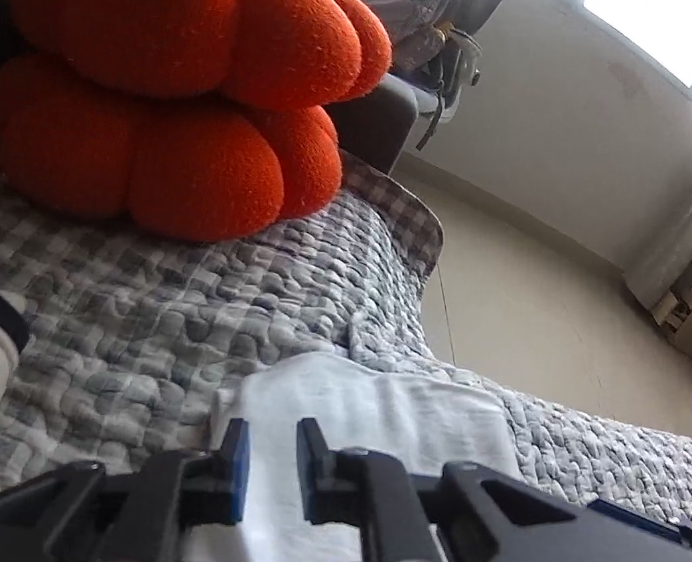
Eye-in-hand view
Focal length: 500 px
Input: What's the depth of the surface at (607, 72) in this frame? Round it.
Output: 75 in
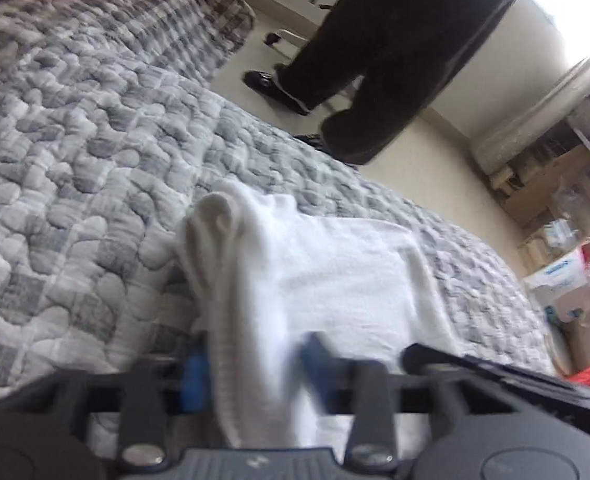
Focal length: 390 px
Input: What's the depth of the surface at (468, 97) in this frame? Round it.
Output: 82 in
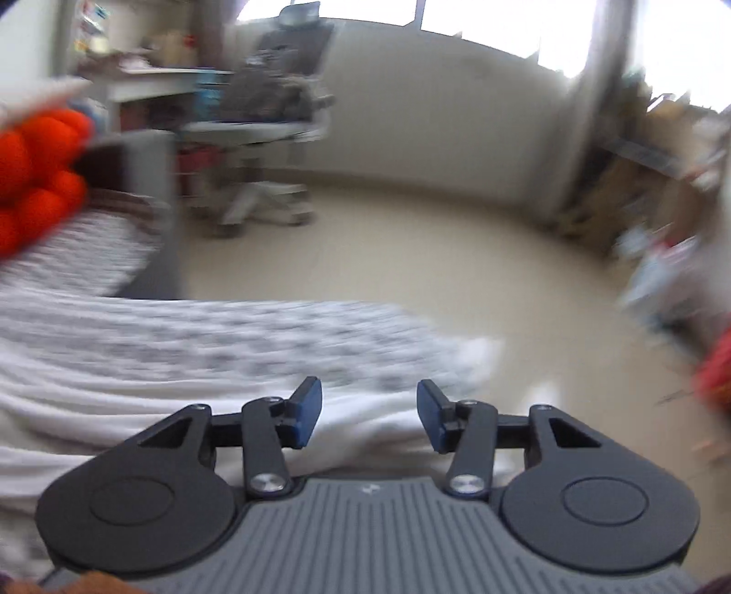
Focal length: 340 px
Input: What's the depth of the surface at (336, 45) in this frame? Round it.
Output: 61 in
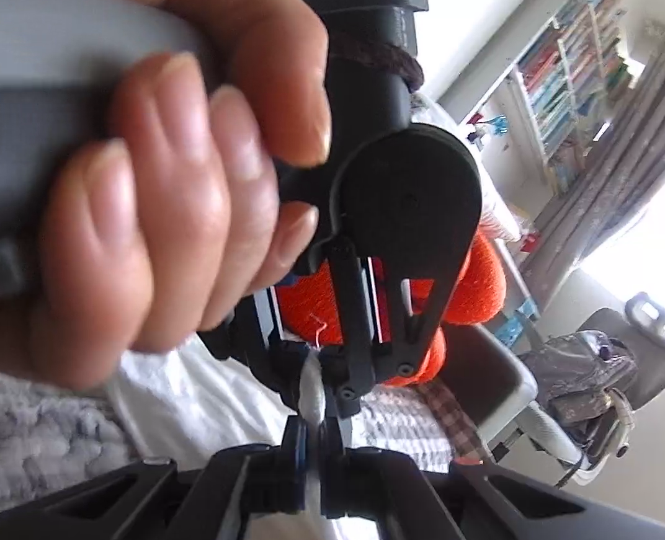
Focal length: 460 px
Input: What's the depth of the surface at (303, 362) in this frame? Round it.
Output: 6 in
